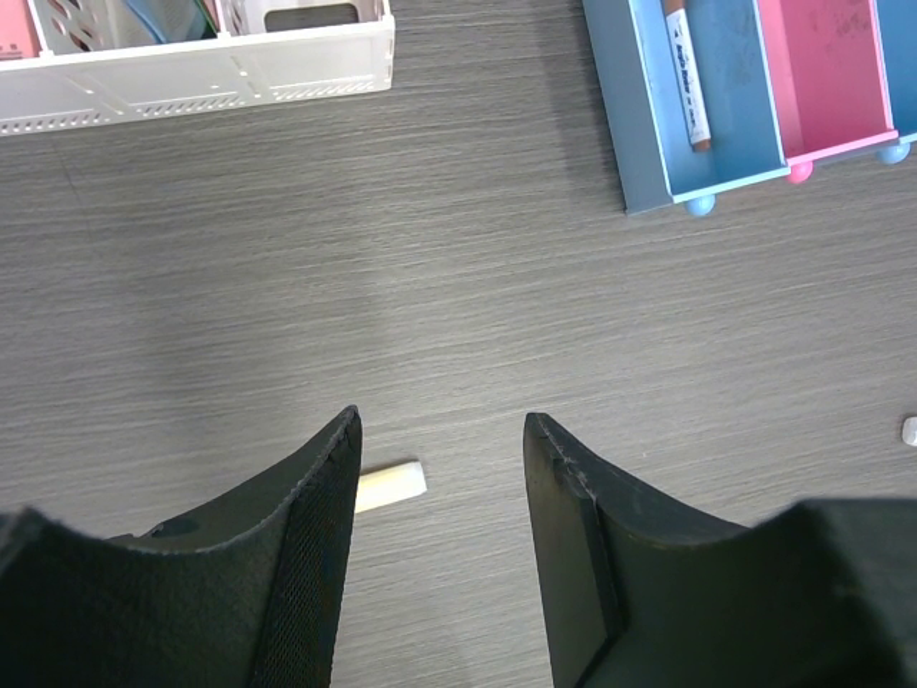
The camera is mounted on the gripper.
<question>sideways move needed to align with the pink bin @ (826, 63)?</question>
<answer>24.9 cm to the right</answer>
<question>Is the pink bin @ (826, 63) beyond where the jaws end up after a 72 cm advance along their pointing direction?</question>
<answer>Nope</answer>
